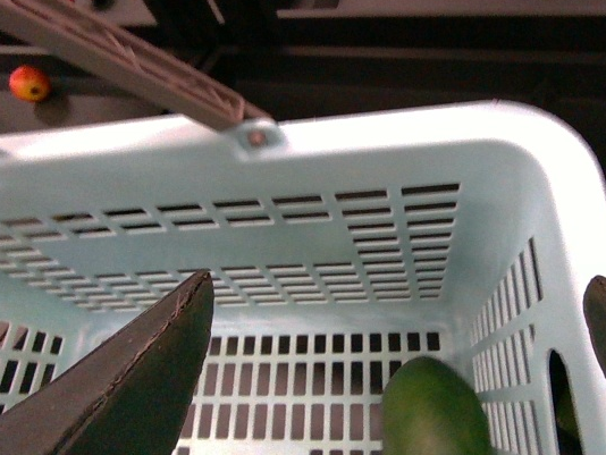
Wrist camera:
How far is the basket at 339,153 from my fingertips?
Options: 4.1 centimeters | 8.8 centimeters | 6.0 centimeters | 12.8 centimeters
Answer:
8.8 centimeters
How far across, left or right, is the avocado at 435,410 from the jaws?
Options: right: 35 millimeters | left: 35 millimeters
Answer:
right: 35 millimeters
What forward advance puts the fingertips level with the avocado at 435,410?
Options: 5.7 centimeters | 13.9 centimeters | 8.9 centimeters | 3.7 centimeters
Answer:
8.9 centimeters
